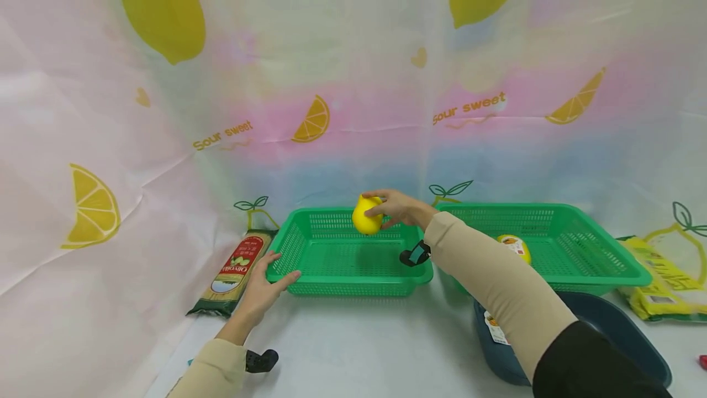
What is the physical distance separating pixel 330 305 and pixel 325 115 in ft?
1.504

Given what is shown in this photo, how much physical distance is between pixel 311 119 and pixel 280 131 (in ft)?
0.253

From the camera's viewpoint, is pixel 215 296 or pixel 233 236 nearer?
pixel 215 296

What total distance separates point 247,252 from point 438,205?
504mm

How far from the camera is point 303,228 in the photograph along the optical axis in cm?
69.7

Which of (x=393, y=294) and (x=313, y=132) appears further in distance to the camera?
(x=313, y=132)

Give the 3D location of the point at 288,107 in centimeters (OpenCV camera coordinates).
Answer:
(-15.5, -22.1, 56.4)

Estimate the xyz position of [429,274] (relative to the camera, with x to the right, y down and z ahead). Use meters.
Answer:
(0.125, 0.153, 0.474)

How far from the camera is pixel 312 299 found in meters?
0.559

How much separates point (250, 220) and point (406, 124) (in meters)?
0.518

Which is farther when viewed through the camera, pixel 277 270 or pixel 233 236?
pixel 233 236

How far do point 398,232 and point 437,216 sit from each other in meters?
0.320

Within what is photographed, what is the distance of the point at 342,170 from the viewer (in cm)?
64.1

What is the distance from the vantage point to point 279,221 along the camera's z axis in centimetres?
74.8

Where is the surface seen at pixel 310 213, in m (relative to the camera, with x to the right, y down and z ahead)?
(-0.129, 0.041, 0.674)

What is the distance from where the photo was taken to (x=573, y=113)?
510mm

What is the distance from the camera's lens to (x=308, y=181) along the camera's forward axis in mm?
663

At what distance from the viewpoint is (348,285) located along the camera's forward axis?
1.856 feet

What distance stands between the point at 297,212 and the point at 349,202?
13.8 centimetres

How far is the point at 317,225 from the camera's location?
71.0cm

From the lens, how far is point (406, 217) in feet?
1.499
